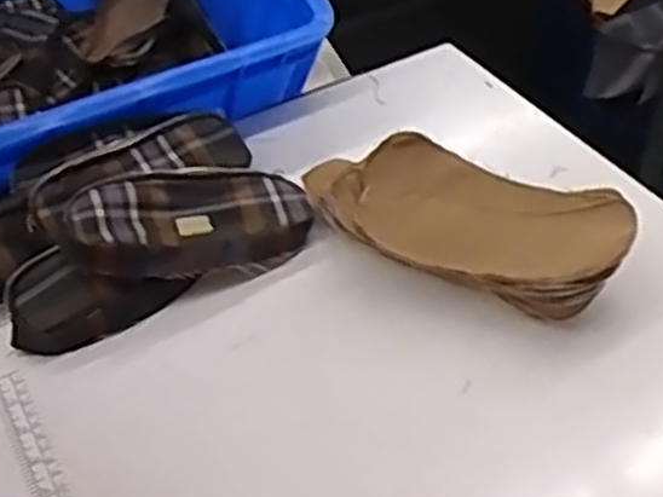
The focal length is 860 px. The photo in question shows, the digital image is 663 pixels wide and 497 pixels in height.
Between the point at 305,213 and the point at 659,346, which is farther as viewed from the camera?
the point at 305,213

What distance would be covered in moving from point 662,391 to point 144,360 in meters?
0.34

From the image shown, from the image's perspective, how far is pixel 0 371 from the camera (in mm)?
559

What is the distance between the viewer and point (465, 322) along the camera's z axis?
0.59 m

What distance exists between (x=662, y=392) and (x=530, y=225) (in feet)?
0.45

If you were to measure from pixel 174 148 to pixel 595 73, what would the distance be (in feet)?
3.13

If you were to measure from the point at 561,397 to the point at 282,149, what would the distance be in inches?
12.55

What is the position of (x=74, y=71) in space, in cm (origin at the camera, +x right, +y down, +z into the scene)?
(-23.7, -16.3, 78.2)

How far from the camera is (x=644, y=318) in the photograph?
1.953 ft

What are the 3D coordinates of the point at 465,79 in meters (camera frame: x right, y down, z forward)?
(0.122, -0.154, 0.793)

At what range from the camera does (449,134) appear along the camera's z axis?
77.1 centimetres

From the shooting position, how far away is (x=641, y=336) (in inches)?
23.18

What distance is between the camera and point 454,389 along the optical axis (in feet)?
1.84

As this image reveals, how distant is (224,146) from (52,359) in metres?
0.22

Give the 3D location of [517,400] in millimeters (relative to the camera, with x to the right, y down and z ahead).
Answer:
(119, 98, 561)

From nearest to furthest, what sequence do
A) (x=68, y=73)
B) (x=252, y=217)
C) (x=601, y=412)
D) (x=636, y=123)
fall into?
(x=601, y=412) → (x=252, y=217) → (x=68, y=73) → (x=636, y=123)

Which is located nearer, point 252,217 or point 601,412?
point 601,412

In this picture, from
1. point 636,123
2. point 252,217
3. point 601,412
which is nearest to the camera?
point 601,412

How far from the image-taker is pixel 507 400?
56.1 centimetres

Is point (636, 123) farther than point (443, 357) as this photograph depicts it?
Yes

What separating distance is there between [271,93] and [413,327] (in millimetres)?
289

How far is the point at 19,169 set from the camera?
0.64 meters

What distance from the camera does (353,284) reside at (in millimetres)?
609
